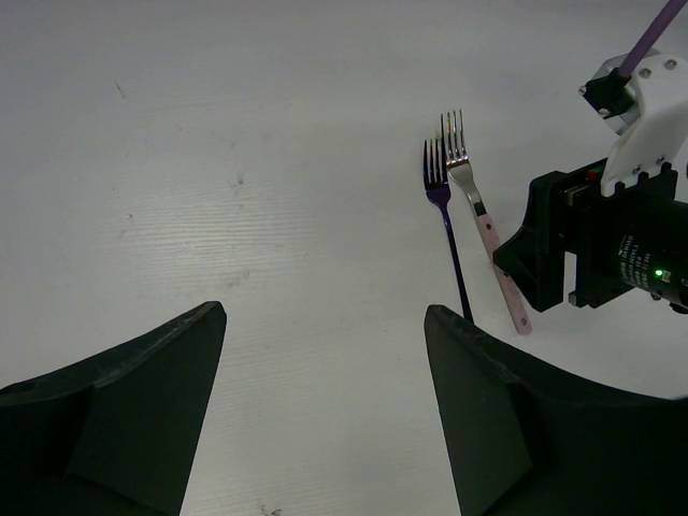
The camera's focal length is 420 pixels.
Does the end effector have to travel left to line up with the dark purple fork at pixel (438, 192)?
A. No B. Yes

A

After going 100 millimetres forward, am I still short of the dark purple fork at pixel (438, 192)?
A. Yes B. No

A

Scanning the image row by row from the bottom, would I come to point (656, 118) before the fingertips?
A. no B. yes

A

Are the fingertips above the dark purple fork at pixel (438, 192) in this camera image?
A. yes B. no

B

